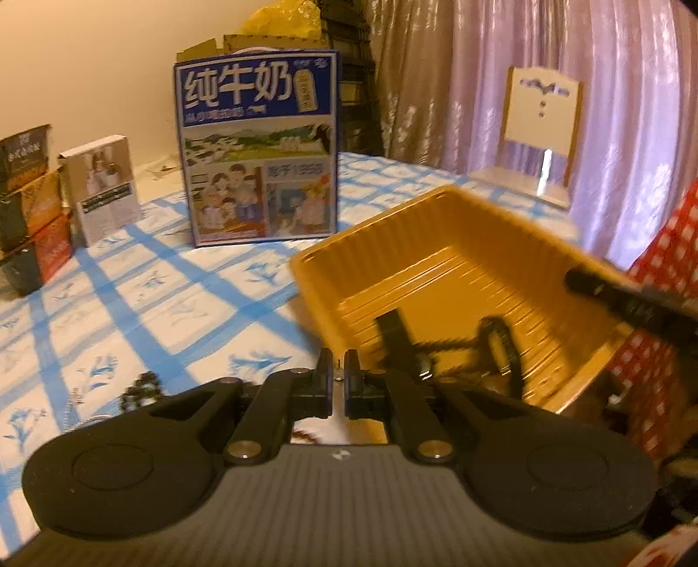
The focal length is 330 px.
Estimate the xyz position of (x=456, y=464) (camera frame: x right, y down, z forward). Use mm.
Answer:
(23, 38, 54)

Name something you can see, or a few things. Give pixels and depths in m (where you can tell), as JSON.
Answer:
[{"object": "pearl strand", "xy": [72, 404]}, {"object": "small white box", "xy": [105, 188], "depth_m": 0.461}, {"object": "blue milk carton", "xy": [258, 153], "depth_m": 0.402}, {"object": "yellow tray", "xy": [436, 271], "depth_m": 0.342}, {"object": "reddish bead bracelet", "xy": [306, 436]}]

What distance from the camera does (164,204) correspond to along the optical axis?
2.068 feet

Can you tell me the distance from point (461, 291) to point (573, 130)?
1.30 meters

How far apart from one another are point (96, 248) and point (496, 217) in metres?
0.61

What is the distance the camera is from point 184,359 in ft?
0.88

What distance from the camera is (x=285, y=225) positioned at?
461 millimetres

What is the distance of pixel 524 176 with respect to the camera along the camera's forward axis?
1199mm

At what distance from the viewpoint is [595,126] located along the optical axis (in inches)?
39.43

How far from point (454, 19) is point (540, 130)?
27.54 inches

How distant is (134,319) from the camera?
309mm

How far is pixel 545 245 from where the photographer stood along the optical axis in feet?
0.76

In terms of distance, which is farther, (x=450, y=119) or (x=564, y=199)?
(x=450, y=119)

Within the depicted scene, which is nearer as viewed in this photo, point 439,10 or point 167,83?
point 167,83

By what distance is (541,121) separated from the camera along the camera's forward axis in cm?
111.0

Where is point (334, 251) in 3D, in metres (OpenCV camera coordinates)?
(-0.005, -0.026, 0.330)

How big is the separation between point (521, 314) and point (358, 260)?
0.17 m

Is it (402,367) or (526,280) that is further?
(526,280)
